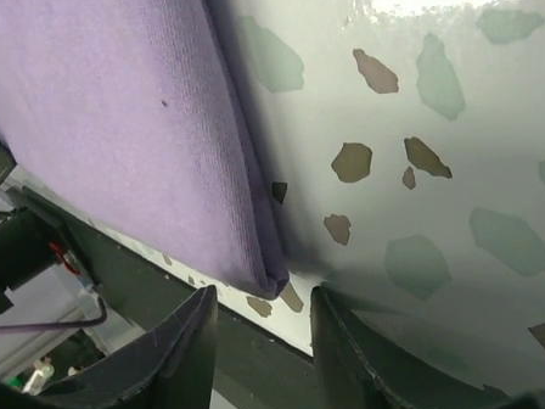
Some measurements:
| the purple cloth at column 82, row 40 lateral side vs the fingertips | left |
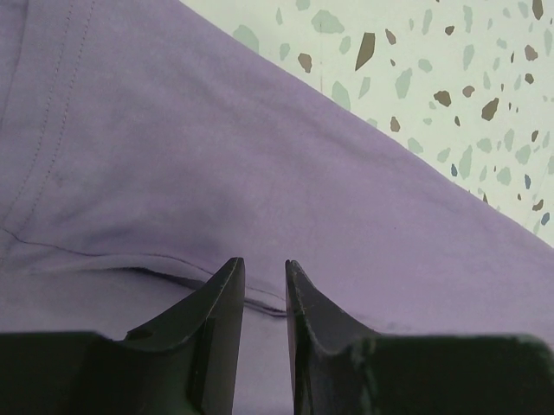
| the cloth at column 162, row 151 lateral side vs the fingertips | left |
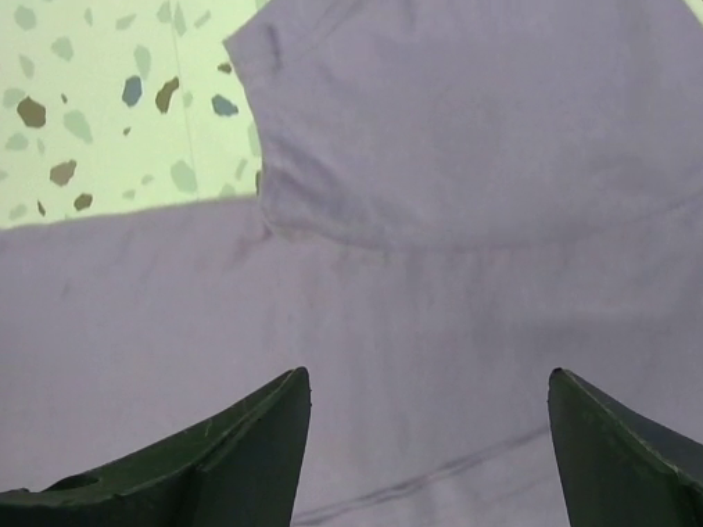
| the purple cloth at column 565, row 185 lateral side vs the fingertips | right |
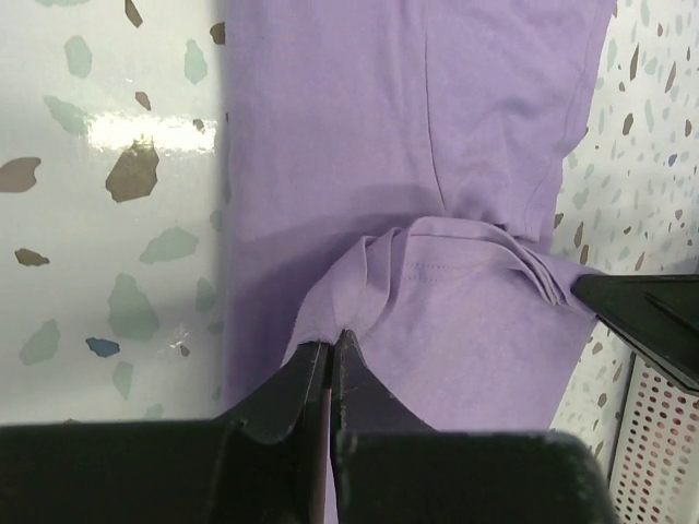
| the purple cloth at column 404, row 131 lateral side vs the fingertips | right |
